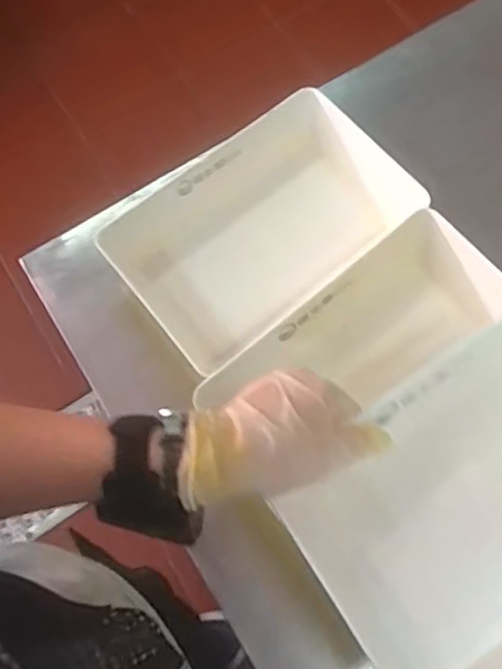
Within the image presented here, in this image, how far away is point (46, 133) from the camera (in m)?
1.867

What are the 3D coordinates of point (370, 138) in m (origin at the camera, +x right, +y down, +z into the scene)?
(0.131, -0.214, 0.758)

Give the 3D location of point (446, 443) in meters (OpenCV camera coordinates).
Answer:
(0.149, 0.080, 0.559)

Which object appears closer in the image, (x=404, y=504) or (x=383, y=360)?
(x=404, y=504)

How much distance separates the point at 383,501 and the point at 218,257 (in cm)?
32.4

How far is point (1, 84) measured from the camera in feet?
5.793

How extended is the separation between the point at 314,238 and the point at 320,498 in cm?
30.3

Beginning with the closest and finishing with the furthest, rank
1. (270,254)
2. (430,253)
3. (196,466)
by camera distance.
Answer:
1. (196,466)
2. (430,253)
3. (270,254)

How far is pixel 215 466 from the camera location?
1.491ft

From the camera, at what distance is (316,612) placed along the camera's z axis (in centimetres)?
69.1

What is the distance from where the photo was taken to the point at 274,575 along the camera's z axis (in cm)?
71.1

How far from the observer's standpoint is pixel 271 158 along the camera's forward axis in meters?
0.769

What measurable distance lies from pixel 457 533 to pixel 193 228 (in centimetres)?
40.3

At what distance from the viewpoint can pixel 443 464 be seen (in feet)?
1.829

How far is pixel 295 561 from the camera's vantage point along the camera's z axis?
708 millimetres

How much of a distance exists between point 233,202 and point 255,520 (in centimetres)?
32.7

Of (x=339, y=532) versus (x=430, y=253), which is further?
(x=430, y=253)

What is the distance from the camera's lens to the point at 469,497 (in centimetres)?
55.0

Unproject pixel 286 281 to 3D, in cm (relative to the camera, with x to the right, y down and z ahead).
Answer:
(3.7, -5.7, 75.4)

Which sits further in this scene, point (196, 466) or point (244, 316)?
point (244, 316)

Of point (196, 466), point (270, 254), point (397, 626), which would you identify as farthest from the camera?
point (270, 254)

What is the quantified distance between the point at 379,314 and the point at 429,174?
0.187 m

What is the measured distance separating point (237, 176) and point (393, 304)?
221 millimetres
